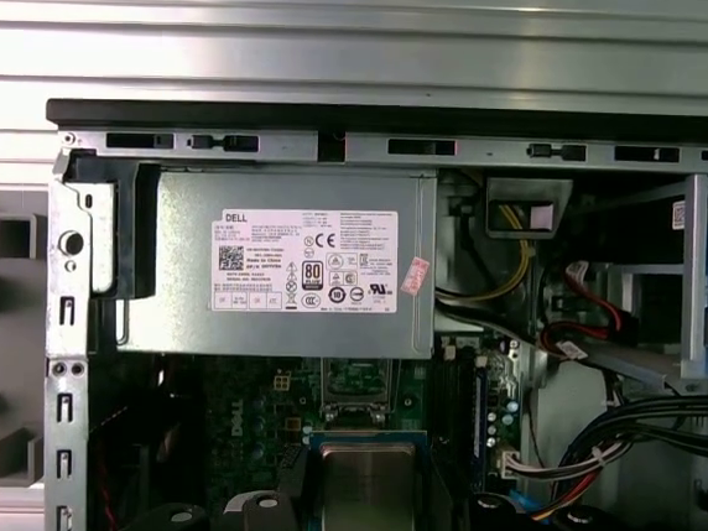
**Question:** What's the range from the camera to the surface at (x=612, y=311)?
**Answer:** 277 millimeters.

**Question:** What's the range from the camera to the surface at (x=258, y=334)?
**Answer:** 204 millimeters.

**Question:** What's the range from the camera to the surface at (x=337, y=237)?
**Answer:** 204 millimeters.

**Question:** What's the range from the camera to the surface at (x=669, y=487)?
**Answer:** 369 millimeters.

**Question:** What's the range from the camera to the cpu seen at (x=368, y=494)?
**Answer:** 147 millimeters.

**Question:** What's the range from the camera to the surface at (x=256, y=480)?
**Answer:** 344 millimeters.

